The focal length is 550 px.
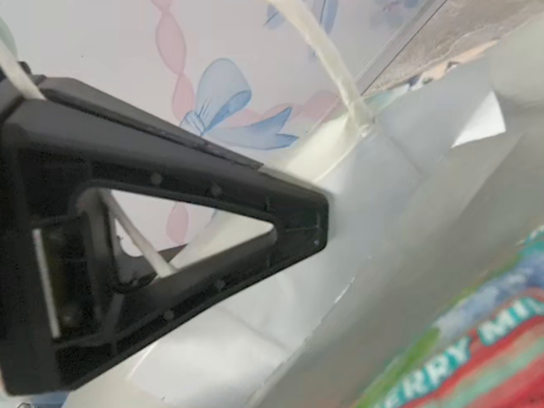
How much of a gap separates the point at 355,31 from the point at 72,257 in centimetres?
52.2

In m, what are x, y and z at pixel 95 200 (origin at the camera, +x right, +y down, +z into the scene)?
(-0.044, -0.001, 0.141)

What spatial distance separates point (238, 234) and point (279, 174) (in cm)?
2.1

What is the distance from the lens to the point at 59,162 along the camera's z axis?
0.122 m

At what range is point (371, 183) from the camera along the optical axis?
152mm

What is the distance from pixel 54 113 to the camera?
0.425 ft

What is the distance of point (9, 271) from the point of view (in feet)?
0.410

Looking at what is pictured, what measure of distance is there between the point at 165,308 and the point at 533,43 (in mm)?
116

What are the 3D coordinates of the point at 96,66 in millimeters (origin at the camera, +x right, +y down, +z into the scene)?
(-149, -110, 478)

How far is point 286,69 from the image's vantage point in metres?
0.581

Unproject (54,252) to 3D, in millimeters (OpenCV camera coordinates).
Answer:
(-51, 11, 131)

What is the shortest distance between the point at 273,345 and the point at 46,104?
92mm

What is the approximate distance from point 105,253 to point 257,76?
17.24 inches

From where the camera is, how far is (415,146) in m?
0.149

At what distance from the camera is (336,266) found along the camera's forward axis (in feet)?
0.534

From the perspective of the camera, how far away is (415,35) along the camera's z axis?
550 millimetres

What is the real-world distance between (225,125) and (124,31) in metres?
0.138

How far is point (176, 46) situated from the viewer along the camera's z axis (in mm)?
507
